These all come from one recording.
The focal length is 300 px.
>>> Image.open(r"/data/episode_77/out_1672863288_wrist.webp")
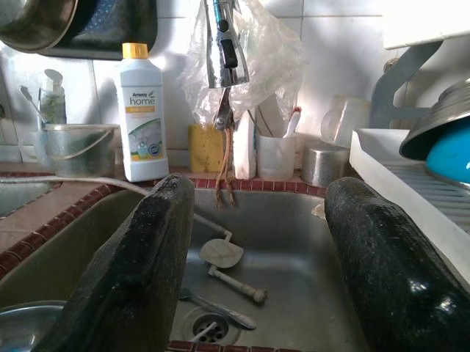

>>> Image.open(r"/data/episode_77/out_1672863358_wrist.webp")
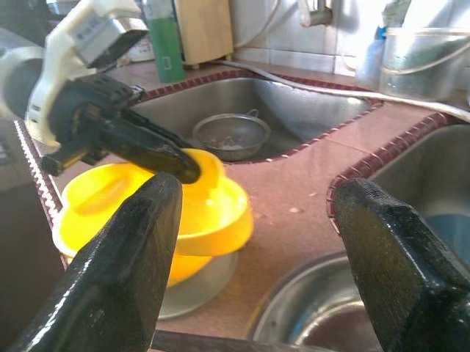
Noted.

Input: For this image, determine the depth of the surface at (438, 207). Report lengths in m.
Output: 0.430 meters
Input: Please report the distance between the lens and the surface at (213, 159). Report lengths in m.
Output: 0.206 meters
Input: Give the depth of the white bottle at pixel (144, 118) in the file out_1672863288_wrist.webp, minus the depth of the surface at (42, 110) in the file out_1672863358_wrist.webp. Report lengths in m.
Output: 0.306 meters
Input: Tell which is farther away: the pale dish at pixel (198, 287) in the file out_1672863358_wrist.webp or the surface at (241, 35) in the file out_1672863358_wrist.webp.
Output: the surface at (241, 35) in the file out_1672863358_wrist.webp
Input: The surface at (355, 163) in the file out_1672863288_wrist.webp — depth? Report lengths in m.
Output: 0.459 meters
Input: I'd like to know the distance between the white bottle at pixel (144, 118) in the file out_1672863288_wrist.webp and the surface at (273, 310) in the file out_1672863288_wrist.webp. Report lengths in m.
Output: 0.374 meters
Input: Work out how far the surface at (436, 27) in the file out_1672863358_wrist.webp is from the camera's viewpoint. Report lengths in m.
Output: 0.472 meters
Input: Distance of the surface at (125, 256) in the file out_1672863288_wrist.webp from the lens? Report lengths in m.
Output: 0.058 meters
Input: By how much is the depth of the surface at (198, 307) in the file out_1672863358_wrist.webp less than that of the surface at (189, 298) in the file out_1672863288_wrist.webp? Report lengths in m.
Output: 0.284 meters
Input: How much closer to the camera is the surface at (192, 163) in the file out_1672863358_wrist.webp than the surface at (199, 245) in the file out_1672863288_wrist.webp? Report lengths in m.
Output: 0.341 meters
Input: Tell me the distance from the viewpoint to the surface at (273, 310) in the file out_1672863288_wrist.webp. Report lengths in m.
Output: 0.458 meters
